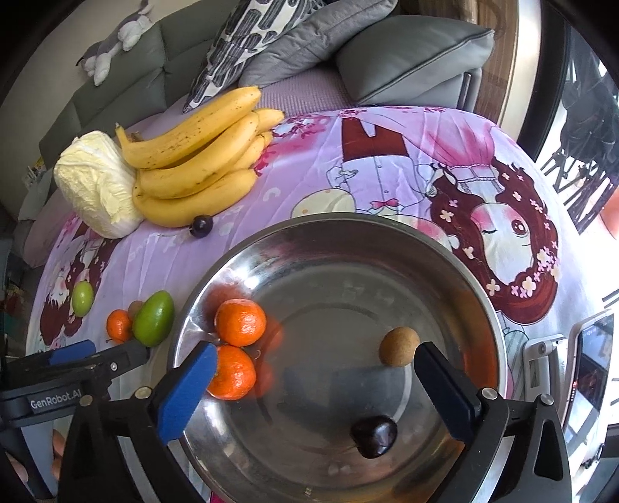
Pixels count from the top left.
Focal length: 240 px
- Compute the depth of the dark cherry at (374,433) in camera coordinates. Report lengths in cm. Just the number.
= 11.3
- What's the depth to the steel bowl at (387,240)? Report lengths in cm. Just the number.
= 16.6
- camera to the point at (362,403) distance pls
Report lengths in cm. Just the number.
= 14.1
